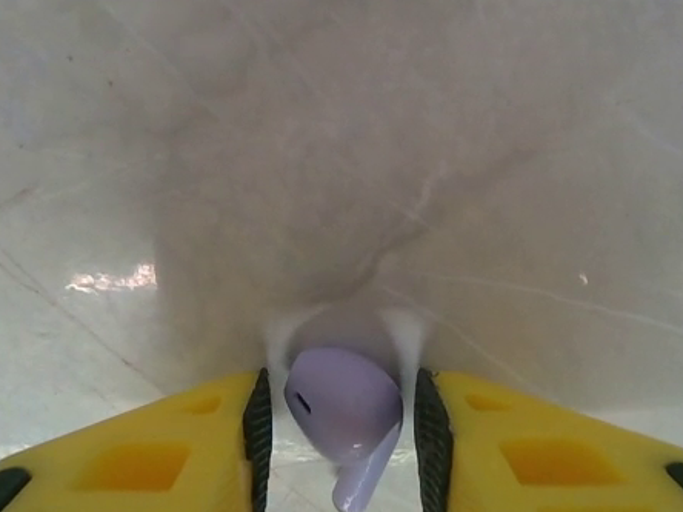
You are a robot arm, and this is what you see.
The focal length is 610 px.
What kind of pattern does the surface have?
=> It has a marble-like pattern with thin veins running across it.
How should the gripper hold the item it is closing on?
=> Grip it gently, since it is small, smooth and could slip or be damaged if squeezed hard.
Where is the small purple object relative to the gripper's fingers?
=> Between the two fingers
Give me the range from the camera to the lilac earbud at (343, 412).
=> 8.5cm
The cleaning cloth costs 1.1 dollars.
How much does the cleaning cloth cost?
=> The cleaning cloth costs 1.1 dollars.
